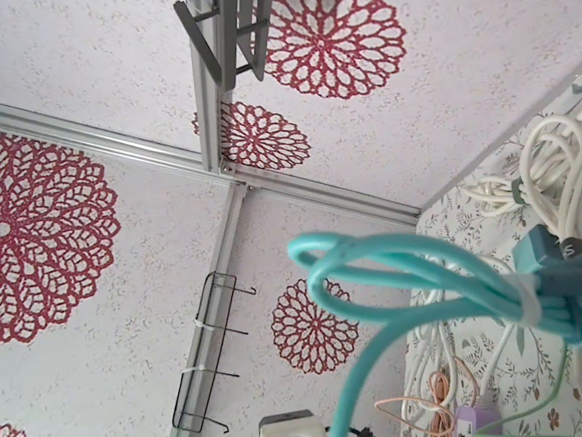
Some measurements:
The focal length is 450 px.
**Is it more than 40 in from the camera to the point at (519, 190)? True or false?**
false

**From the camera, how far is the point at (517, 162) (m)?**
I'd say 0.544 m.

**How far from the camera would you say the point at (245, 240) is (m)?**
Close to 0.889 m.

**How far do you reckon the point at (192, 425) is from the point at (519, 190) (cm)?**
I get 61.4 cm.

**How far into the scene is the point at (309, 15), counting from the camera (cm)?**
I'd say 52.7 cm.

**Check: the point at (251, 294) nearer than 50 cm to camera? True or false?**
false

